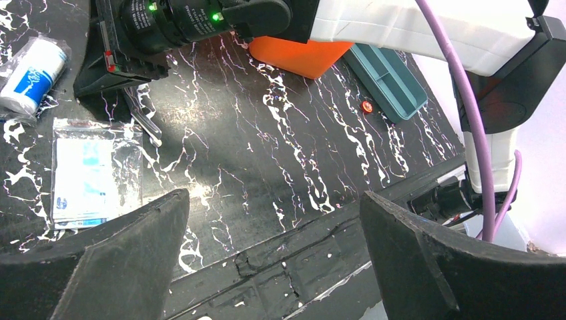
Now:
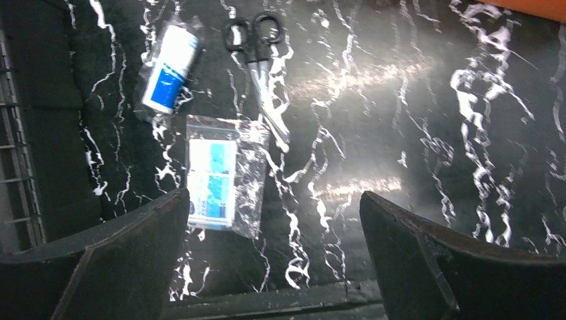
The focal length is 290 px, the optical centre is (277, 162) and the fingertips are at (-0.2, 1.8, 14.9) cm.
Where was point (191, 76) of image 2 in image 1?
[55, 87]
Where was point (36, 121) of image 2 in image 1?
out of view
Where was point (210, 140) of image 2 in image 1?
[82, 139]
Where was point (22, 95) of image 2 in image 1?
out of view
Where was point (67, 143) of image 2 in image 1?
out of view
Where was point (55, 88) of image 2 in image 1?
out of view
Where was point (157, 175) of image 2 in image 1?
[8, 180]
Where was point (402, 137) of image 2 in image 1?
[245, 133]
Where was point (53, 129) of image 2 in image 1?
out of view
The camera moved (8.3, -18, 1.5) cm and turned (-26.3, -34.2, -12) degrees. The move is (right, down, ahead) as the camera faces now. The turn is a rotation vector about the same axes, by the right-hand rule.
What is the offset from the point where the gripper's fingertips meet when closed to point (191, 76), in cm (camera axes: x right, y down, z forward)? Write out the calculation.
Same point in image 1: (55, 87)
Lens distortion: small
Without the rotation = (55, 87) rotated by (26.3, 34.2, 12) degrees = (271, -81)
Parallax in y = -81 - 76 = -157 px
Pixels from centre = -81 - 162 = -243 px
Depth = (focal length * move down - pixels from centre * move ahead) / parallax = (290 * (-18) - (-243) * 1.5) / (-157) = (-5220 - (-364.5)) / (-157) = -4855.5 / (-157) = 30.9 cm
Right of the camera ~ -9.3 cm
Down from the camera ~ -9.3 cm
Offset = (right, down, depth) - fingertips = (-9.3, -9.3, 30.9) - (-0.2, 1.8, 14.9) = (-9.1, -11.1, 16.0) cm
Between the fingers? no
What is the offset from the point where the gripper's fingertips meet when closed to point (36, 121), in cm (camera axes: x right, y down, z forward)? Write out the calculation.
Same point in image 1: out of view, so can't triangulate
Depth ~ 24.9 cm
Right of the camera ~ -21.1 cm
Down from the camera ~ -3.7 cm
Offset = (right, down, depth) - fingertips = (-21.1, -3.7, 24.9) - (-0.2, 1.8, 14.9) = (-20.9, -5.5, 10.0) cm
Between the fingers? no
